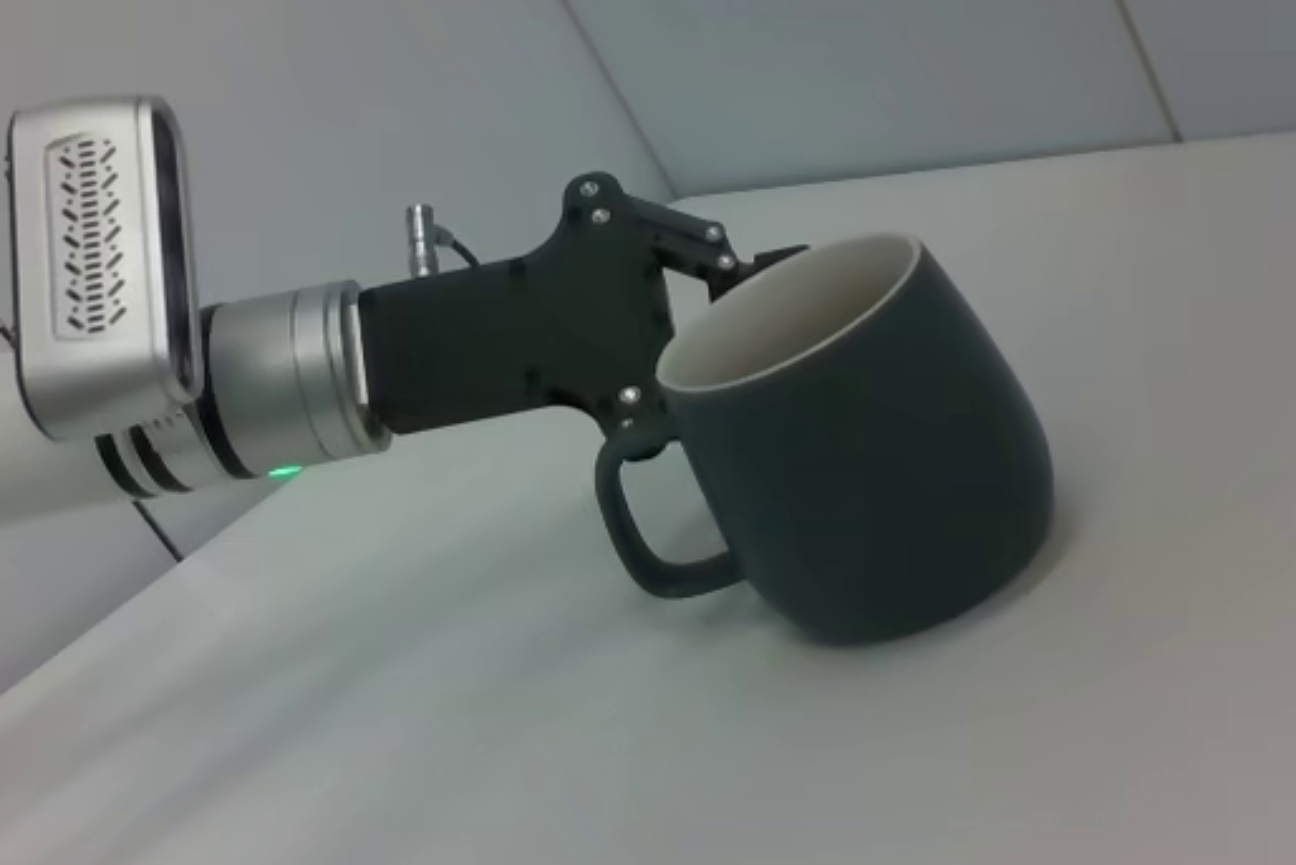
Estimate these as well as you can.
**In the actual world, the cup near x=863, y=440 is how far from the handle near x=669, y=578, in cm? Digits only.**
10.1

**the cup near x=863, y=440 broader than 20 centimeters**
No.

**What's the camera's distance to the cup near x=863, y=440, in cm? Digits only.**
39.4

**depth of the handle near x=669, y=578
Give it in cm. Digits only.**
47.4

